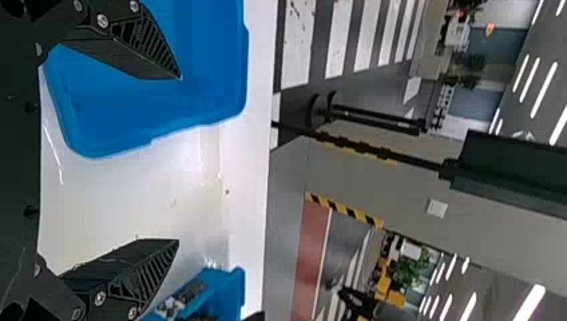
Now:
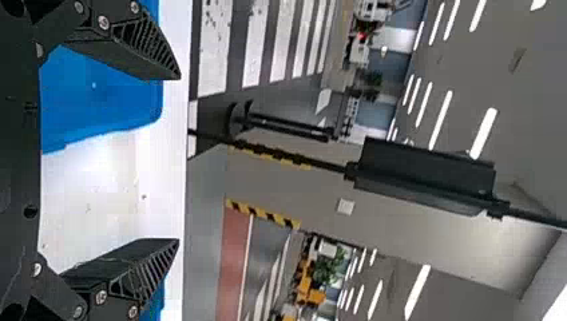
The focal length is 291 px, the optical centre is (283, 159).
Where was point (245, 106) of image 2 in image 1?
[328, 97]
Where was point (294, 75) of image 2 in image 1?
[381, 63]
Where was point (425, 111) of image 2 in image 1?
[545, 99]
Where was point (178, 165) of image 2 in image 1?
[260, 158]
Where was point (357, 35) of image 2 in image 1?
[456, 13]
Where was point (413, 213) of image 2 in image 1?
[528, 222]
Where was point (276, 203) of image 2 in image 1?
[357, 201]
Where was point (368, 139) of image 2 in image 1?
[470, 133]
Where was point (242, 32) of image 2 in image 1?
[326, 20]
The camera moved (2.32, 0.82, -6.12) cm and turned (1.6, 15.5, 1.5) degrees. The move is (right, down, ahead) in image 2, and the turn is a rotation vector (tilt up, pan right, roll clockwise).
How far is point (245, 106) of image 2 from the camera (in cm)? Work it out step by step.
Same point in image 1: (328, 97)
Lens distortion: small
Without the rotation = (328, 97) rotated by (-1.6, -15.5, -1.5) degrees = (247, 106)
Parallax in x = 247 - 245 = 2 px, too small to triangulate
Estimated depth: about 286.8 cm
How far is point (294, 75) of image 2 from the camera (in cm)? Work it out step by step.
Same point in image 1: (381, 63)
Lens distortion: small
Without the rotation = (381, 63) rotated by (-1.6, -15.5, -1.5) degrees = (296, 75)
Parallax in x = 296 - 294 = 2 px, too small to triangulate
Estimated depth: about 427.6 cm
